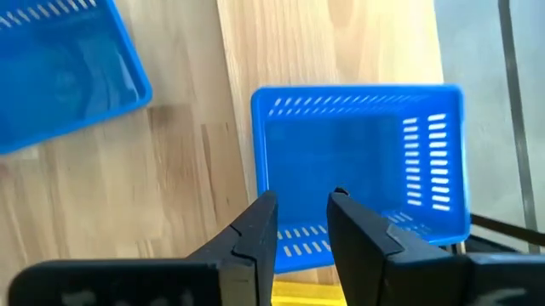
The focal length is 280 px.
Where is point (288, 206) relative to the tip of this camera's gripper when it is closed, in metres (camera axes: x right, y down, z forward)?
(-0.001, 0.026, 0.126)

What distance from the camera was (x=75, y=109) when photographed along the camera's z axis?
23.1 cm

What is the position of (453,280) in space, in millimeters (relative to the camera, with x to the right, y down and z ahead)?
(27, 19, 41)

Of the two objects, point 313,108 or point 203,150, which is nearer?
point 313,108

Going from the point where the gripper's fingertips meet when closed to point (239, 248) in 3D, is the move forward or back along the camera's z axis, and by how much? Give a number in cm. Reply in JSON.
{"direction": "back", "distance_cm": 4.8}

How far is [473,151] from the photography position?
4.383 ft

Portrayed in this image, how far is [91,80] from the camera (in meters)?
0.235

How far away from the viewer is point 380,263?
63 mm

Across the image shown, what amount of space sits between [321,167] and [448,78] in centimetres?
136.4

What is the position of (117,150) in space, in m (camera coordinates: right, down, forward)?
(-0.139, -0.003, 0.240)

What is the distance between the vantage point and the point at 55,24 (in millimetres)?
227

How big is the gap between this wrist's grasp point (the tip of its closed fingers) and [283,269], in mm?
79

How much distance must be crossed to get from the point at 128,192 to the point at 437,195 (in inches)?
10.25

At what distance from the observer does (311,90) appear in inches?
6.98

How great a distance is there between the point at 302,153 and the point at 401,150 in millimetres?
90

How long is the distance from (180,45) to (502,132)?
1.669 metres

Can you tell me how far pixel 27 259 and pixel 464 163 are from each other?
35.3 centimetres

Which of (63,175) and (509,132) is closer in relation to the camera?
(63,175)

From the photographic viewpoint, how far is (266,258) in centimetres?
7.1

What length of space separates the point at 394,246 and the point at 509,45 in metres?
1.850

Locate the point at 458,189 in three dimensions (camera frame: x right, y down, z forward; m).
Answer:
(0.135, 0.026, 0.203)

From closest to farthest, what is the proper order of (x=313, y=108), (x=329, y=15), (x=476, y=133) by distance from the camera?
(x=313, y=108), (x=329, y=15), (x=476, y=133)

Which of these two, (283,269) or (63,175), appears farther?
(63,175)

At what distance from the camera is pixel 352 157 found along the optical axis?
0.246 meters

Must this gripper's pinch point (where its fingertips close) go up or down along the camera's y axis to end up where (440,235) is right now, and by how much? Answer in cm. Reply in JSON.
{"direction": "down", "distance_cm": 4.1}

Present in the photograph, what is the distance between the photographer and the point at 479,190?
1.349m

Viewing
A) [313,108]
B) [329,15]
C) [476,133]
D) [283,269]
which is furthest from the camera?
[476,133]
